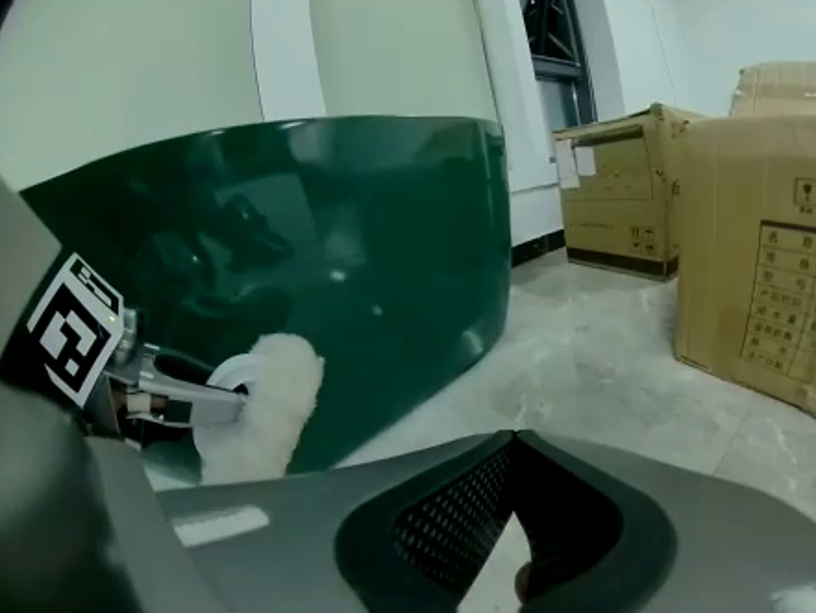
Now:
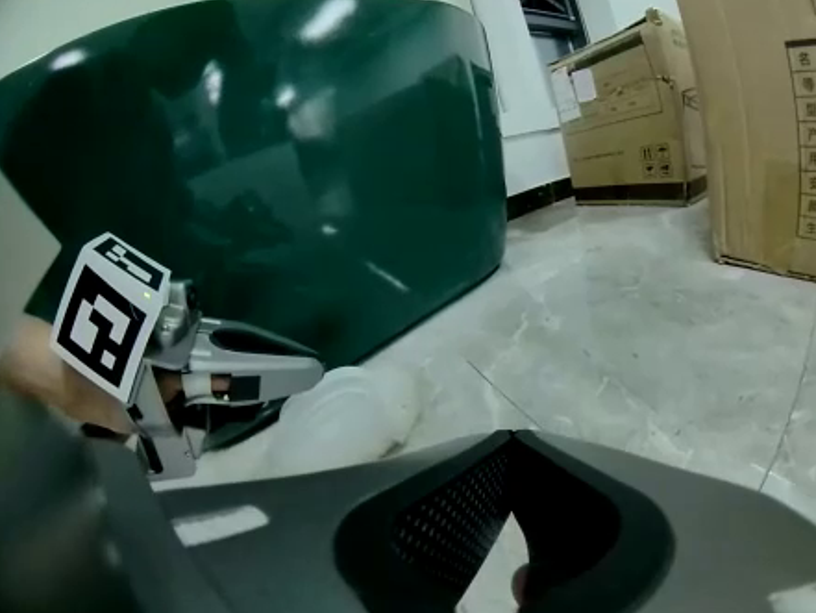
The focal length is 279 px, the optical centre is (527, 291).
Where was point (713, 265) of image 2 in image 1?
[674, 363]
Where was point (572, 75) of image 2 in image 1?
[575, 149]
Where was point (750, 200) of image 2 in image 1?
[707, 327]
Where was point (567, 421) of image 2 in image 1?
hidden
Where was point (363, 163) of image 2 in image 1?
[402, 282]
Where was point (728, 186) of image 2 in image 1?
[691, 312]
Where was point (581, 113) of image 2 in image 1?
[580, 185]
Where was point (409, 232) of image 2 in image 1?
[435, 328]
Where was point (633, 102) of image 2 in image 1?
[628, 186]
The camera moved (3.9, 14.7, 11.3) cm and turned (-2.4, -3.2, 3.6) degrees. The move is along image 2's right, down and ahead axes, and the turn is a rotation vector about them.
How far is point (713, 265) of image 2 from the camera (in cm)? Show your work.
Match in image 1: (674, 363)
Lens distortion: too large to triangulate
Depth by eye ≈ 39.5 cm
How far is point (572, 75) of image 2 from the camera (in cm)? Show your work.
Match in image 1: (575, 149)
Lens distortion: too large to triangulate
Depth by eye ≈ 75.3 cm
